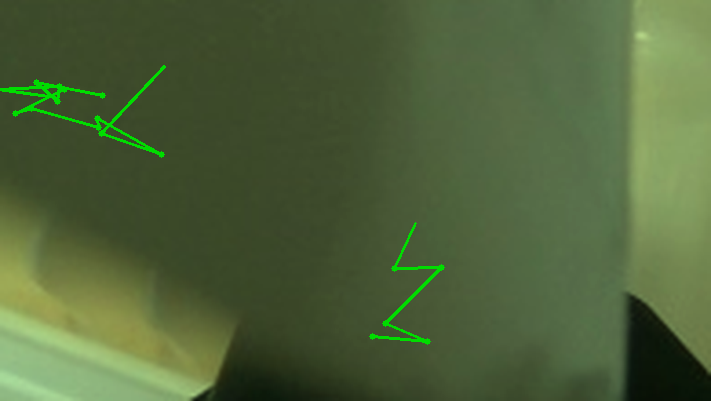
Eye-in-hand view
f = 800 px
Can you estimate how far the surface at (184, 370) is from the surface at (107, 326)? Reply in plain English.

Straight line: 2.9 centimeters.

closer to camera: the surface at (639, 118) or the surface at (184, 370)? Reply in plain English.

The surface at (184, 370), by the look of it.

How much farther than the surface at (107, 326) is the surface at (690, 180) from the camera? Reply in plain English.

About 6.0 centimeters.

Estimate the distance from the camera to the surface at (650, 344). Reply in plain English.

Its depth is about 7.0 centimeters.

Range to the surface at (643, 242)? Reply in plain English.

Around 17.9 centimeters.

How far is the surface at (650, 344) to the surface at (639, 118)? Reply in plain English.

Best guess: 13.6 centimeters.

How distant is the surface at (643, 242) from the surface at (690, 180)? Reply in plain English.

That's roughly 2.1 centimeters.

